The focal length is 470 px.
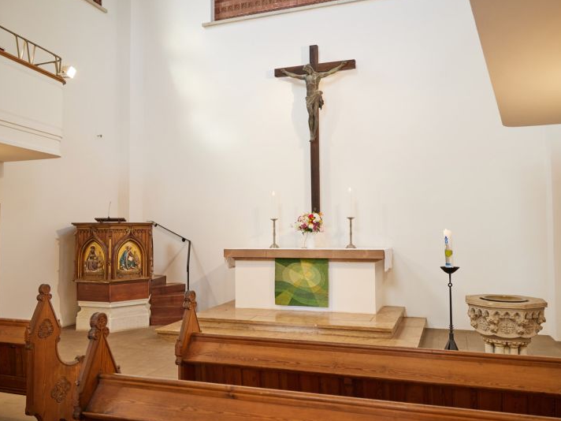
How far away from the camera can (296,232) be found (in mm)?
6904

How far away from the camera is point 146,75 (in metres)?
7.94

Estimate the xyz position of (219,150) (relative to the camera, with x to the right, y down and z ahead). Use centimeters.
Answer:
(-97, -95, 741)

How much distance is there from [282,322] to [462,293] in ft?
8.23

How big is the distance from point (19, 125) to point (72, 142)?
194 centimetres

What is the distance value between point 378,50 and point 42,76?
439 centimetres

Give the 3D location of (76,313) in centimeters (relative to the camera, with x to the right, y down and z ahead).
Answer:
(-292, 147, 669)

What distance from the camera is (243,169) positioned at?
23.7 feet

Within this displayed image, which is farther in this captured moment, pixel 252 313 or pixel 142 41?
pixel 142 41

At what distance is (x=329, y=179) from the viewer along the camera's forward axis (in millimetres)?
6808

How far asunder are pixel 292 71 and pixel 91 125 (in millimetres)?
3164

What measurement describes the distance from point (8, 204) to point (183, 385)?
16.8 feet

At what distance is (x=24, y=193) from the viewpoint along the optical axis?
6070 millimetres

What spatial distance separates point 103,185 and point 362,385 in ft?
20.0

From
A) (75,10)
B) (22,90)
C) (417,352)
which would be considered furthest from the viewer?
(75,10)

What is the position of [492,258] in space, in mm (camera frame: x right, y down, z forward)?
(2740, 615, 5984)

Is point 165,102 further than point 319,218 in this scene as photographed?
Yes

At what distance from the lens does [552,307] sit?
18.4 ft

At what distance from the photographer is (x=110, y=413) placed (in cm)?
184

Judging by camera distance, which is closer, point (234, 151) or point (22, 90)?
point (22, 90)

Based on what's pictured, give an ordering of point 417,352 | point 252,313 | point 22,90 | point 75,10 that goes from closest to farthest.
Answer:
point 417,352 → point 22,90 → point 252,313 → point 75,10

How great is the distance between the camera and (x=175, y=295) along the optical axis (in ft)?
21.9

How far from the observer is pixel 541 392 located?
1.99m
